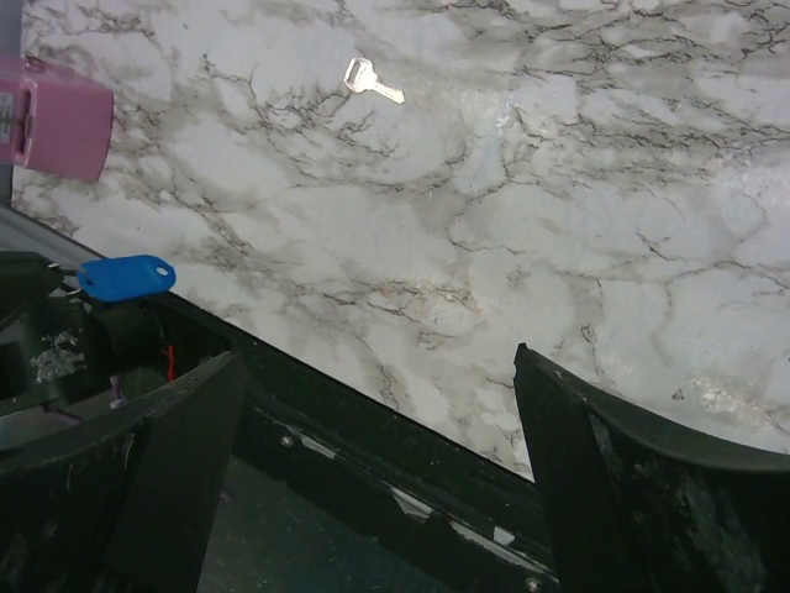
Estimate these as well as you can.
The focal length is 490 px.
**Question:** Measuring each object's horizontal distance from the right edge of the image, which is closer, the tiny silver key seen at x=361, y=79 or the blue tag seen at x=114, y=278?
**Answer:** The tiny silver key.

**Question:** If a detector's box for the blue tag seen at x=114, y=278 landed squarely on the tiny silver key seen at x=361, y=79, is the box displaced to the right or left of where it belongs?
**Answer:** Right.

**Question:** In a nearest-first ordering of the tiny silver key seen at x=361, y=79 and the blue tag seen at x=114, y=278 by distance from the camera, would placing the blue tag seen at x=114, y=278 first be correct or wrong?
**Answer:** Correct.

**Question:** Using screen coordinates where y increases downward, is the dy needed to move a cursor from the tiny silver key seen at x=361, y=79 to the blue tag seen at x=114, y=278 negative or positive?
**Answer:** Positive.

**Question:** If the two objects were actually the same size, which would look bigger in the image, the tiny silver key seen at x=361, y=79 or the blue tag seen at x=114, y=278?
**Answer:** The blue tag.

